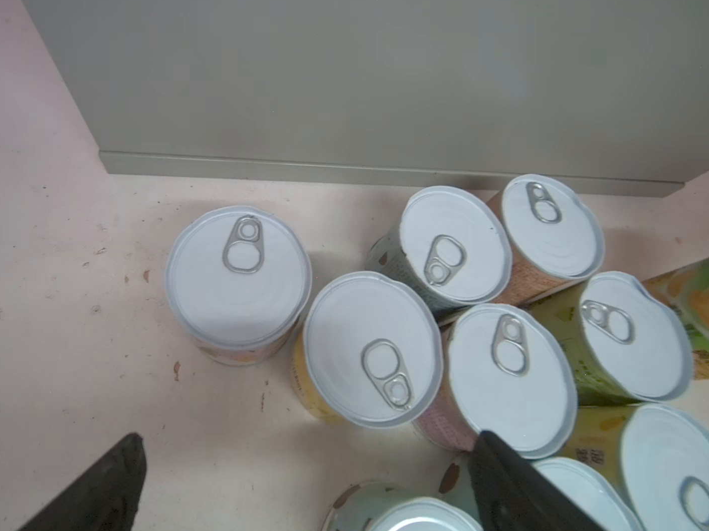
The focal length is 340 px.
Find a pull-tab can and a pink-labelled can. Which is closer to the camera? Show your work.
Pull-tab can: at (554, 230), depth ≈ 22.6 cm
Pink-labelled can: at (507, 390), depth ≈ 17.9 cm
Compare the depths: 17.9 < 22.6
Answer: pink-labelled can
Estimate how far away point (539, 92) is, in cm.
21.9
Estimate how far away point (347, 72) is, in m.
0.195
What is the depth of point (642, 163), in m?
0.297
